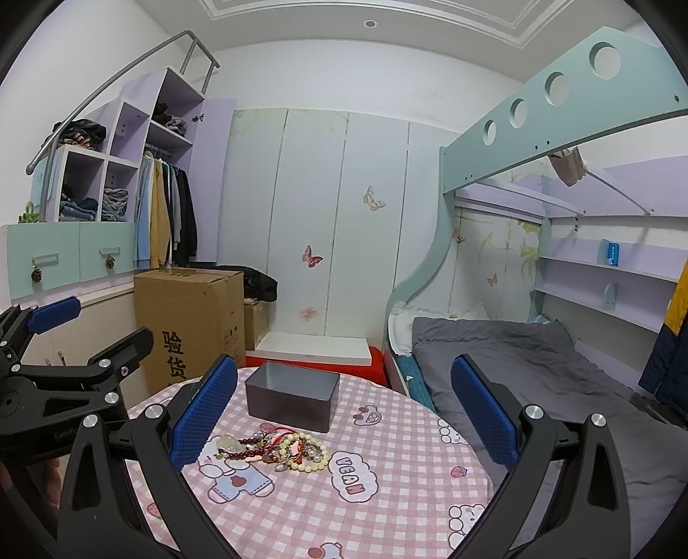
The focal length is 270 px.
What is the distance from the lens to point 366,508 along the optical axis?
0.226m

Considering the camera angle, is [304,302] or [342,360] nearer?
[342,360]

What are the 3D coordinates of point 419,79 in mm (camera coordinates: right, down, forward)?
(539, -1421, 1433)

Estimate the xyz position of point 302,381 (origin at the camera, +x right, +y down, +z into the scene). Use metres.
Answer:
(-0.073, 0.186, 0.460)

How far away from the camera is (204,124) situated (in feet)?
4.449

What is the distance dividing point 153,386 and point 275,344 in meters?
0.730

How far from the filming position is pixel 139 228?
978mm

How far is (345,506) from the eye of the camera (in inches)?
9.03

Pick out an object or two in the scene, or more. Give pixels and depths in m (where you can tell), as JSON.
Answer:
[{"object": "pink checked cloth", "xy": [387, 473], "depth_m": 0.289}, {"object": "open dark grey tin box", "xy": [292, 394]}]

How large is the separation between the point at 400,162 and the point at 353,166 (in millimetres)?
293

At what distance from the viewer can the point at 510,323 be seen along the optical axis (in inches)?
52.19

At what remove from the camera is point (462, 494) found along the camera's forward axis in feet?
0.772

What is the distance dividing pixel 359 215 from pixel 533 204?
4.188ft

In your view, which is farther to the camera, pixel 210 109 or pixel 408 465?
pixel 210 109

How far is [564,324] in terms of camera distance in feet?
4.284

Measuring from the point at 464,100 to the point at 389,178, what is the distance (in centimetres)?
90.2

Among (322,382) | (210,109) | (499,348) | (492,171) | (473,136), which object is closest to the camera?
(322,382)

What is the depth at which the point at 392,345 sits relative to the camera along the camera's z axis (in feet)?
4.593
